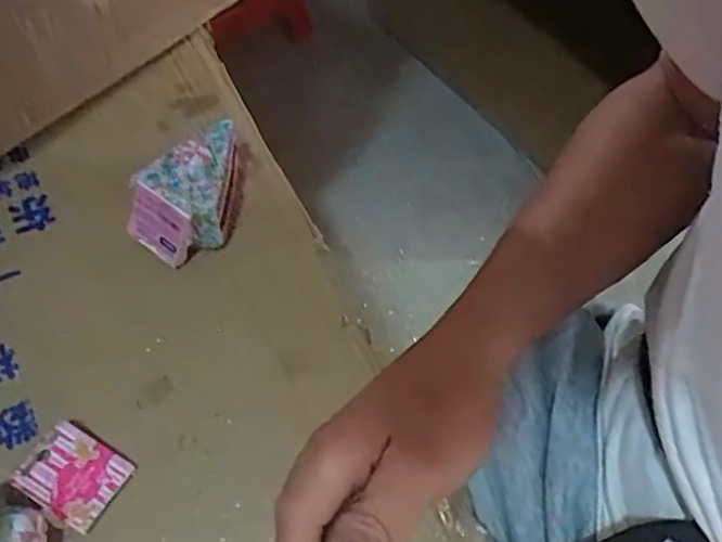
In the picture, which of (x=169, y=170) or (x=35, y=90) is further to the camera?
(x=35, y=90)

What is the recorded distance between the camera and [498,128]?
139.8 centimetres

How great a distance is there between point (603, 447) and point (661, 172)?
15.9cm

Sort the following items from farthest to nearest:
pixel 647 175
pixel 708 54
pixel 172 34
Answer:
pixel 172 34
pixel 647 175
pixel 708 54

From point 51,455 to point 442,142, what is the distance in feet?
3.42

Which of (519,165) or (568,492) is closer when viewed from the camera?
(568,492)

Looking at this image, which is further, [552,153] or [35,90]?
[552,153]

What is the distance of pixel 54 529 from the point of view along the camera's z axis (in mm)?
375

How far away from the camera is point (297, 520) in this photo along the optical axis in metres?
0.27

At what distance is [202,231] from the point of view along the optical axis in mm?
457

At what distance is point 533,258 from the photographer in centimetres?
35.7

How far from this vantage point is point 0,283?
0.47 metres

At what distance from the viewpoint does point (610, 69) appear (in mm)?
1400

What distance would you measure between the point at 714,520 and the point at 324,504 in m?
0.18

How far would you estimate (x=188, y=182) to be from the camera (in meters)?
0.45

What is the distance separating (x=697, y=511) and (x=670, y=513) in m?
0.03

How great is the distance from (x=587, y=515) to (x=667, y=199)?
185 mm

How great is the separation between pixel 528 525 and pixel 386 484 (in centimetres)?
15.4

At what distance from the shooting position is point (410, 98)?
1.19 metres

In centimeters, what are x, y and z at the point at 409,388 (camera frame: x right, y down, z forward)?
(2.2, 5.4, 30.2)

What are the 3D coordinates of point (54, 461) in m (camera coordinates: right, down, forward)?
(-0.184, 0.114, 0.397)

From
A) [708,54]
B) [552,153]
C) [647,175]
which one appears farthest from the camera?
[552,153]

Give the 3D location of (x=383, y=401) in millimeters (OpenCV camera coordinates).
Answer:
(10, 58, 294)
